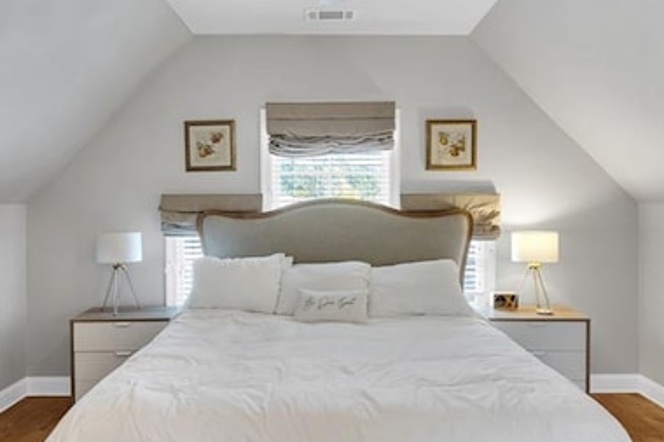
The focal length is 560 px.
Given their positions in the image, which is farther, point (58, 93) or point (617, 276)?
point (617, 276)

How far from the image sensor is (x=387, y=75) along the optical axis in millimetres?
4248

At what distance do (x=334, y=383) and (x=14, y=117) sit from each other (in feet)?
7.89

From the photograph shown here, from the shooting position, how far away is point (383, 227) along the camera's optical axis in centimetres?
413

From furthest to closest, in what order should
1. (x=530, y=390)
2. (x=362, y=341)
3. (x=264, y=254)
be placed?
(x=264, y=254), (x=362, y=341), (x=530, y=390)

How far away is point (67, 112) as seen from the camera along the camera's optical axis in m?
3.58

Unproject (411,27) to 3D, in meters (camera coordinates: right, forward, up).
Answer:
(0.57, 4.03, 1.40)

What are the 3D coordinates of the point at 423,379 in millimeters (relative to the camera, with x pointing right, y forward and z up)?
(361, 2196, -626)

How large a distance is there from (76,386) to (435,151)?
10.0ft

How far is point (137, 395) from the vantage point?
6.64 feet

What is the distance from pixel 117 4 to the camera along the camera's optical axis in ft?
10.2

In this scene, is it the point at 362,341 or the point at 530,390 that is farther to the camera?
the point at 362,341

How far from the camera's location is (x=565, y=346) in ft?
12.3

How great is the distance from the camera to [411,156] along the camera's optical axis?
4.27 meters

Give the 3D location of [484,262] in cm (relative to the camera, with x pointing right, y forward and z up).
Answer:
(117, 427, -32)

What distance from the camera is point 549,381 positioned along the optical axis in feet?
7.11

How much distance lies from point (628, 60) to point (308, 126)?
2.14 m

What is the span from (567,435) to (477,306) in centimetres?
237

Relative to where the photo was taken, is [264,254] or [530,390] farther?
[264,254]

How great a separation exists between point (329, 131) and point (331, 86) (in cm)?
35

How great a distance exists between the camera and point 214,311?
3.46 metres

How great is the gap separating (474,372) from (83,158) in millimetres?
3326

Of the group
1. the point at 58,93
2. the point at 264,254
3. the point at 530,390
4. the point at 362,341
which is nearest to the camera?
the point at 530,390
